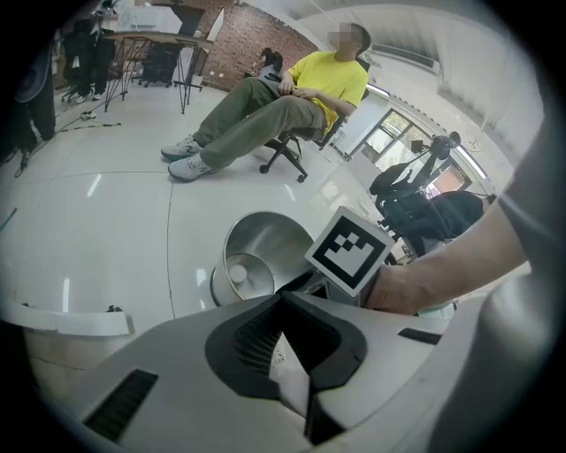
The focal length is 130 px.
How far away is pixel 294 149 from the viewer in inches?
51.67

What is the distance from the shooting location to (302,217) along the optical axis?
892 mm

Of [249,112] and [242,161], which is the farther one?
[242,161]

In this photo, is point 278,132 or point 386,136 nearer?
point 278,132

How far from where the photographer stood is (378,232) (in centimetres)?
11.2

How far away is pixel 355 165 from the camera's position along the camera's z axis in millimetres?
3266

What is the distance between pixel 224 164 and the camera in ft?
1.989

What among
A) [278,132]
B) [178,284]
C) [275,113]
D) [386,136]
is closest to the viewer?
[178,284]

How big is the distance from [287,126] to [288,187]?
1.566ft

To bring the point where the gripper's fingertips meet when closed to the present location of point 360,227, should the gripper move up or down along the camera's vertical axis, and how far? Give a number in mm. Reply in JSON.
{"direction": "up", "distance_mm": 52}

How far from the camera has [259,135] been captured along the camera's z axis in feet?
1.833

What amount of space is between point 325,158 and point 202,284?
2.815 m

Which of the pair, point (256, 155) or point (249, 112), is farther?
point (256, 155)

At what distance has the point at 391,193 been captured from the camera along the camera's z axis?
85.2 centimetres

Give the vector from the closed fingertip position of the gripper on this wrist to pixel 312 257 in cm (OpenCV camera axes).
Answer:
(2.4, -2.2, 2.6)

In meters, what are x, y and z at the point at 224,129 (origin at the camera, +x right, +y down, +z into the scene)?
(-0.321, -0.544, 0.624)

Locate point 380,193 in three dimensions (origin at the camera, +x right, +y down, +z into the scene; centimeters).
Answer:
(79.1, -26.6, 91.7)

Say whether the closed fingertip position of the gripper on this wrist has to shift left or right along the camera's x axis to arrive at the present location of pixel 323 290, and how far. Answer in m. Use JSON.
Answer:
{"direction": "right", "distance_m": 0.038}

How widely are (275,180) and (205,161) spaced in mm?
534

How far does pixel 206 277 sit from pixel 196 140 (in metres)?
0.697

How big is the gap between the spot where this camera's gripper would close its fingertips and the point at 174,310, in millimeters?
436

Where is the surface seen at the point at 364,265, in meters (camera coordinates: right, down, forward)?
(0.079, 0.037, 0.113)

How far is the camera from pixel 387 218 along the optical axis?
0.916m

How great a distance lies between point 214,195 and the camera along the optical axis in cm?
62.5

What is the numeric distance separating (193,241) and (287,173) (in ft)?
3.171

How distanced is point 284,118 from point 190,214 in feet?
1.996

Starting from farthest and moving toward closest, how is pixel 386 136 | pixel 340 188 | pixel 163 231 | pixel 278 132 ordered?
pixel 386 136
pixel 340 188
pixel 278 132
pixel 163 231
